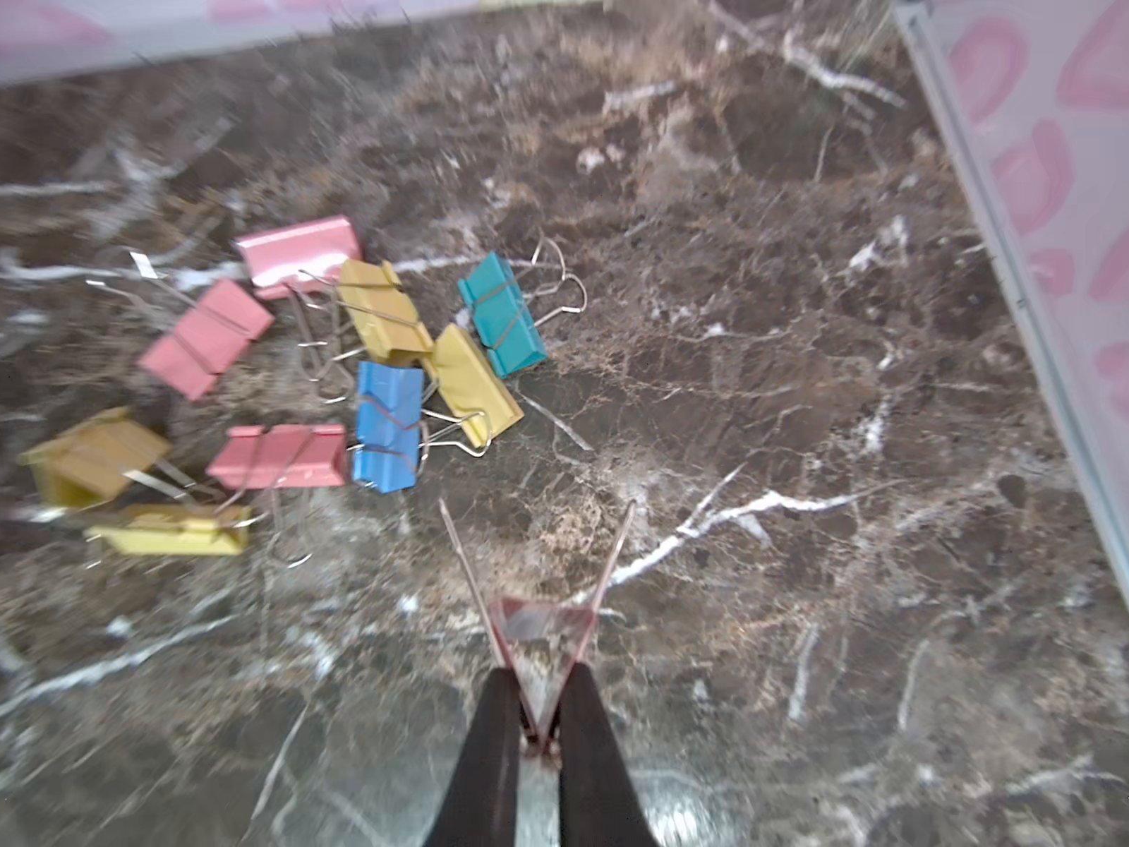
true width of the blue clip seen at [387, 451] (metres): 0.029
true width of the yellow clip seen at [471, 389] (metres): 0.027
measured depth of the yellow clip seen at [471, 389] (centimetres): 22.3
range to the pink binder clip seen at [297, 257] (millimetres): 227
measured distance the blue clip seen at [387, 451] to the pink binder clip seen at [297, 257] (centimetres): 10.2
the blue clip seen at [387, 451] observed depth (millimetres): 204
